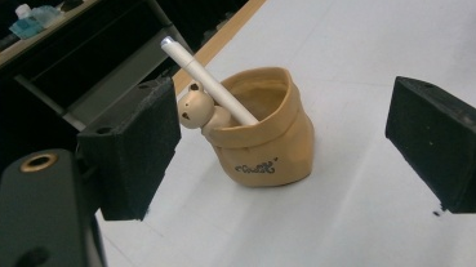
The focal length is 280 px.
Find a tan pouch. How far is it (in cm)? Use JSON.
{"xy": [265, 150], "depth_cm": 19.8}
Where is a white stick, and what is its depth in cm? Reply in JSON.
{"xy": [172, 47], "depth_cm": 21.6}
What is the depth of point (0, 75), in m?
0.813
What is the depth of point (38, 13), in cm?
96.2
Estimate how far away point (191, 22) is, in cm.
210.3
